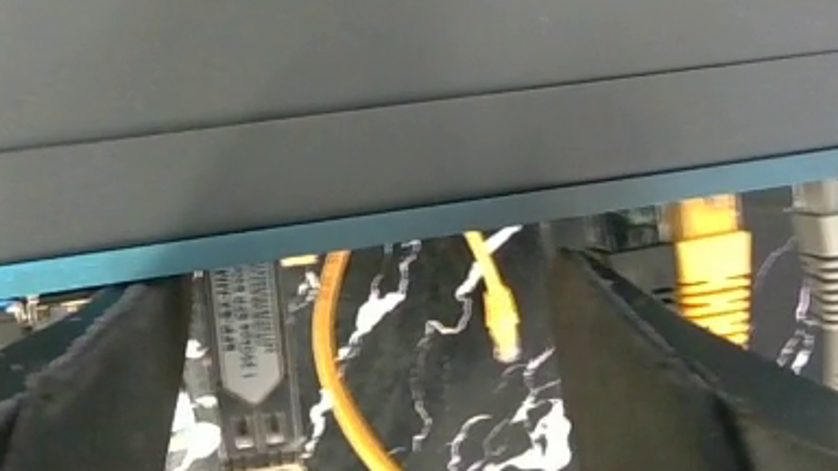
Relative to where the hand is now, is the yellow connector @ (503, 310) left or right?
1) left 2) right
2) right
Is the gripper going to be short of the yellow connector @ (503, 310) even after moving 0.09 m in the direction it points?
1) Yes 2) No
1) Yes
